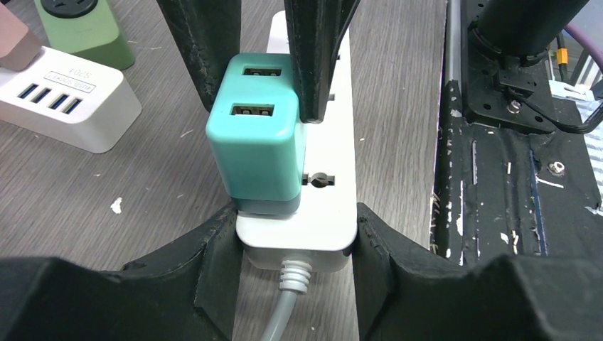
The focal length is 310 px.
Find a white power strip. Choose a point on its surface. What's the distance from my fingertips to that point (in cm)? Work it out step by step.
Where the fingertips would meet: at (296, 209), depth ≈ 14.9 cm
White power strip: at (67, 99), depth ≈ 18.5 cm
Forward = object depth - fingertip depth = 18.5 - 14.9 = 3.6 cm
Right of the fingertips ≈ -14.0 cm
Down from the fingertips ≈ -6.3 cm
Straight-line distance = √(forward² + right² + down²) = √(3.6² + (-14.0)² + (-6.3)²) = 15.8 cm
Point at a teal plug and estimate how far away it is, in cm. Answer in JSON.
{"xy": [254, 129], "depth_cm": 8.4}
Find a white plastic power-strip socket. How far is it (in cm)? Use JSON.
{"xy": [311, 236], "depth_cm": 11.7}
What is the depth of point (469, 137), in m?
0.233
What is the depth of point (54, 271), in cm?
3.8
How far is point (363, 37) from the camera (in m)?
0.282
